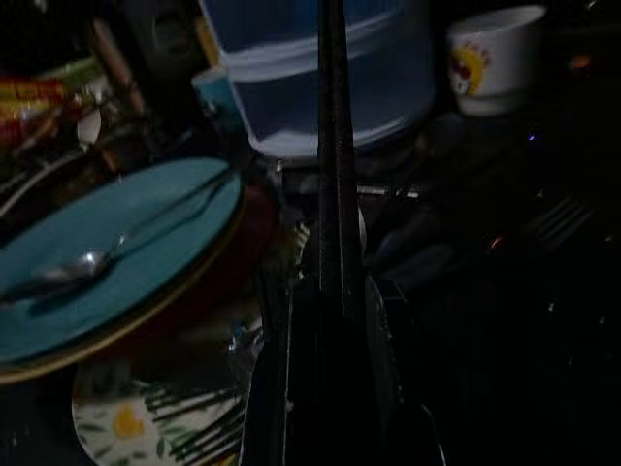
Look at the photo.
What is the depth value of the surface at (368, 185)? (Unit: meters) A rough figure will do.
0.32

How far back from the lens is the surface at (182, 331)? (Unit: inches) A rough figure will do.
9

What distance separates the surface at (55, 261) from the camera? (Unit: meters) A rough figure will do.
0.30

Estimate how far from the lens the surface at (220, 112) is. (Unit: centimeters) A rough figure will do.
56

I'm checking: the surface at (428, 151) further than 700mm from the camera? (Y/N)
N

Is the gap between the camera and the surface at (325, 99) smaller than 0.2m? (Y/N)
Y

